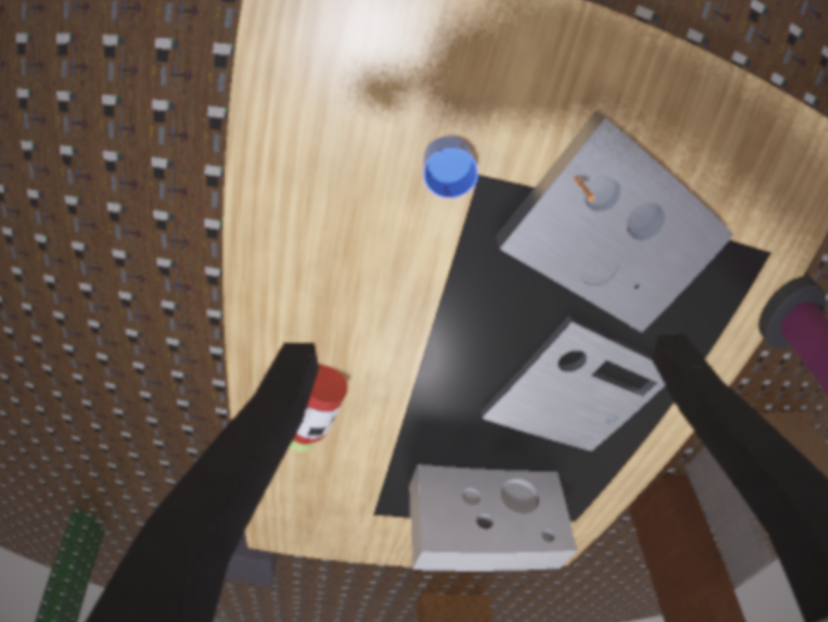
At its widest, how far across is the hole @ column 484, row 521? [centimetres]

2.0 centimetres

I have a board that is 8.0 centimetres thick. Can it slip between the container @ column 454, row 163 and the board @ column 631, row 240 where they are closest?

nope

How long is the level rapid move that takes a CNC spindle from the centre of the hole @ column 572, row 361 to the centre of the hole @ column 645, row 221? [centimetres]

15.9 centimetres

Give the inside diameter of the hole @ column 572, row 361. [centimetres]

3.0 centimetres

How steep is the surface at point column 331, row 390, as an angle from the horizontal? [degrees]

90 degrees

